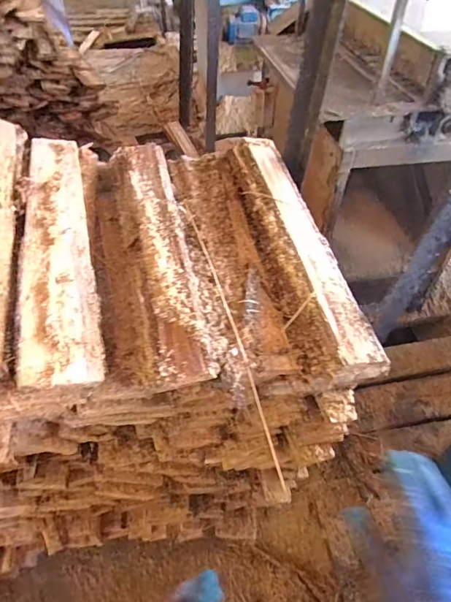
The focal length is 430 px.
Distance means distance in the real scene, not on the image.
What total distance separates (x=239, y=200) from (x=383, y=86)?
0.609 m

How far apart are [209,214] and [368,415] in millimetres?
1037

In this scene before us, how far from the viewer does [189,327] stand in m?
0.539

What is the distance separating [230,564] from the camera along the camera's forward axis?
1205 millimetres

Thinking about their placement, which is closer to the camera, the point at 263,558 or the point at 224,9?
the point at 263,558

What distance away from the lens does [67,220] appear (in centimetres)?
66.3

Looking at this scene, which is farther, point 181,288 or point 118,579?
point 118,579

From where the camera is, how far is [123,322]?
60.1 cm

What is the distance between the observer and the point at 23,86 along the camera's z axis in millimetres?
1678

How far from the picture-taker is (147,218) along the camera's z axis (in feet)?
2.200

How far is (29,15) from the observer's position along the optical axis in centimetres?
152.9

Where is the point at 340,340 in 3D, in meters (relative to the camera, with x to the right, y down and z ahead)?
(0.148, 0.050, 0.550)

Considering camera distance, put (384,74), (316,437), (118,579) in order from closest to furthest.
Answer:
(316,437) < (384,74) < (118,579)

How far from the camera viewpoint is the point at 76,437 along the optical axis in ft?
1.896

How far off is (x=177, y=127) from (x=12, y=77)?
3.045 feet

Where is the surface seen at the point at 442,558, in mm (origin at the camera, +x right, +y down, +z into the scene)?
(188, 223, 371)

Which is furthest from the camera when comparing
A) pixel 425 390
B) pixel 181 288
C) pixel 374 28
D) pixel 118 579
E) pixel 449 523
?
pixel 425 390

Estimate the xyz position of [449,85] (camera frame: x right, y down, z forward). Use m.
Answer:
(0.564, -0.542, 1.076)

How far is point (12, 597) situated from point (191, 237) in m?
1.109

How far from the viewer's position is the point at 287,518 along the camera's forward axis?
1.243 m

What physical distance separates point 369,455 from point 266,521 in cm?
37.9

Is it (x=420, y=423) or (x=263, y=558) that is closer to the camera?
(x=263, y=558)

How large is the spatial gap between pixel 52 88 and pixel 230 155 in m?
1.263
